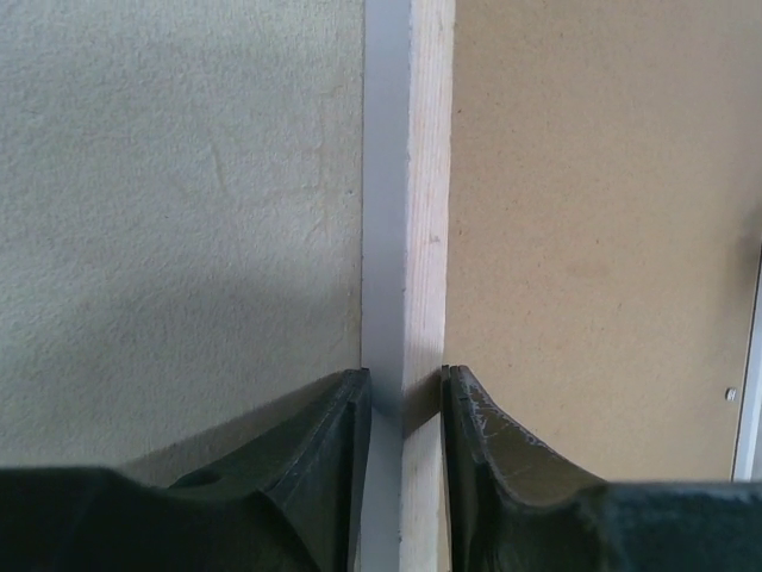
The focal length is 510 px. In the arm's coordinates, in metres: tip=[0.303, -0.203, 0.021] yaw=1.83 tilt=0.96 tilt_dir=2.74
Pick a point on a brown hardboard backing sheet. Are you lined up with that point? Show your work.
Brown hardboard backing sheet: at (617, 94)
Spot straight below the gripper: (407, 377)
Gap right in the image ≈ 0.118 m
Gap up in the image ≈ 0.100 m
Image right, in the arm's axes = (cos(yaw), sin(yaw)) = (cos(1.83), sin(1.83)) = (-0.256, 0.967)
Image up, in the arm's axes = (-sin(yaw), cos(yaw)) = (-0.967, -0.256)
Move = gap right * image right + gap up * image up = 0.118 * (-0.256, 0.967) + 0.100 * (-0.967, -0.256) = (-0.127, 0.089) m
Goal = tip + move = (0.303, -0.203) + (-0.127, 0.089) = (0.176, -0.114) m
Distance to move = sqrt((-0.127)^2 + 0.089^2) = 0.155 m
Lined up (within 0.02 m)? 0.155 >= 0.02, so no
